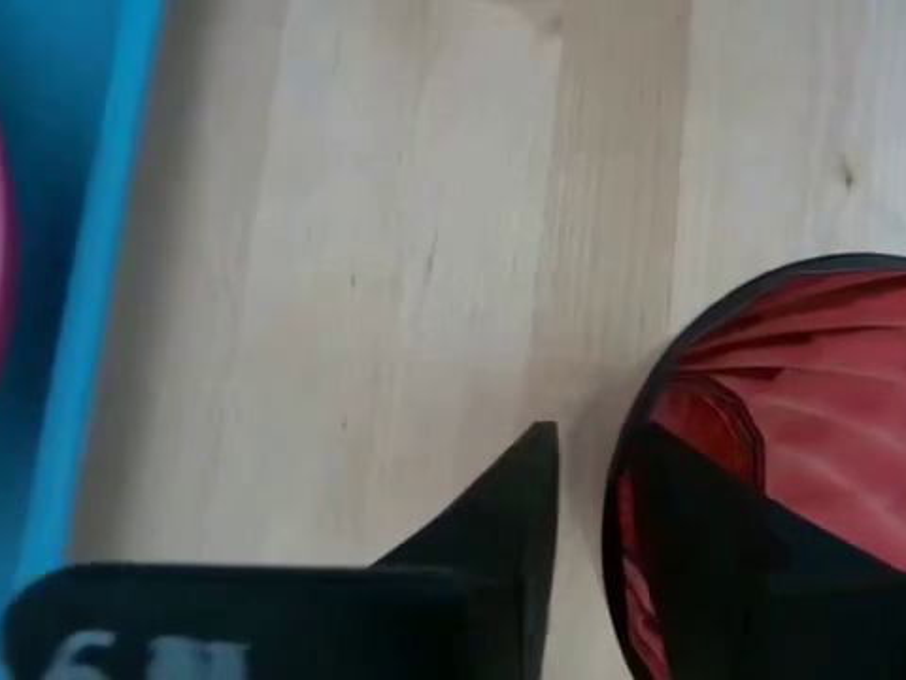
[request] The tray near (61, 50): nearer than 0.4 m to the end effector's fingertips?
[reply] yep
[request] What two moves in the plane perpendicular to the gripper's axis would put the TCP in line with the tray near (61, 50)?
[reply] left by 0.161 m; up by 0.078 m
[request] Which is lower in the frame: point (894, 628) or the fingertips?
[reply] point (894, 628)
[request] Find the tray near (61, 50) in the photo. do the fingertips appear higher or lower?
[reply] lower
